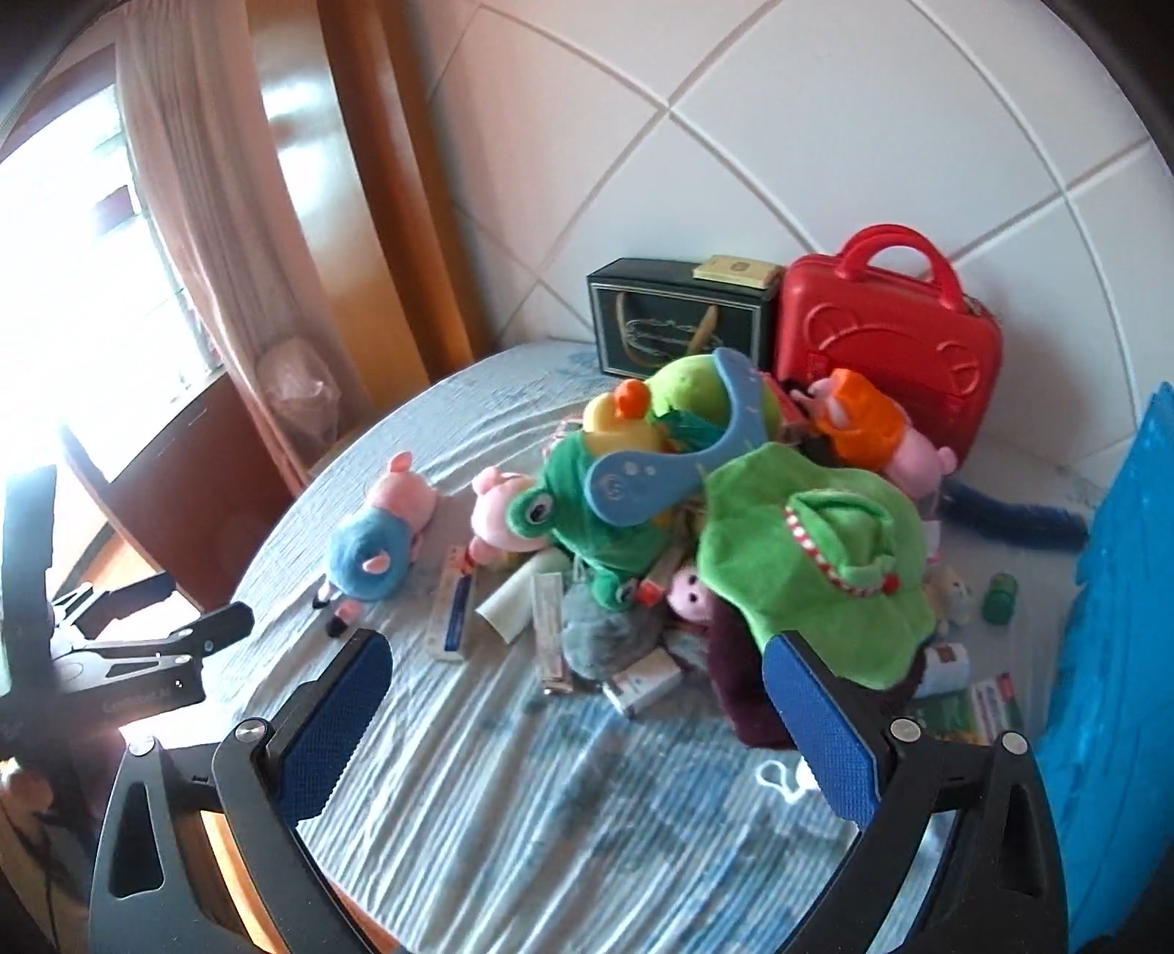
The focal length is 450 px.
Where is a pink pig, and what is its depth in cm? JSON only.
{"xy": [495, 488], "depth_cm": 42.8}
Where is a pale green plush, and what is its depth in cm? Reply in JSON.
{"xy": [862, 521], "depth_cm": 24.8}
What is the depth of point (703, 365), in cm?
38.8
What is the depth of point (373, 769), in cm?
33.1
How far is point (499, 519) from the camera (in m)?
0.416
